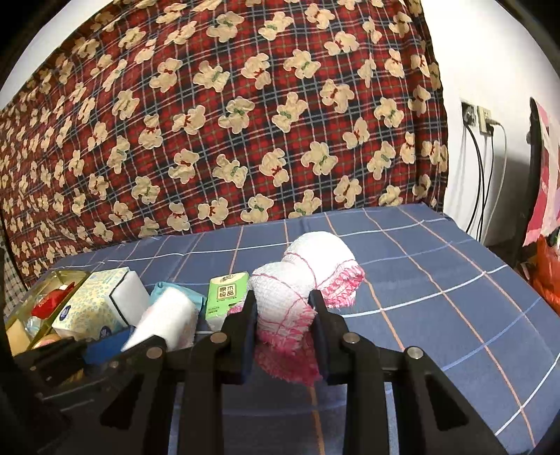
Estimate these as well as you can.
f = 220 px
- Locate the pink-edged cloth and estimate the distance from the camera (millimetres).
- (301,280), 108 mm
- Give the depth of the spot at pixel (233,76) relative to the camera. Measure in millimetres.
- Approx. 317 mm
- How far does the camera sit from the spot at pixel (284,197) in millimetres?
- Approx. 454 mm
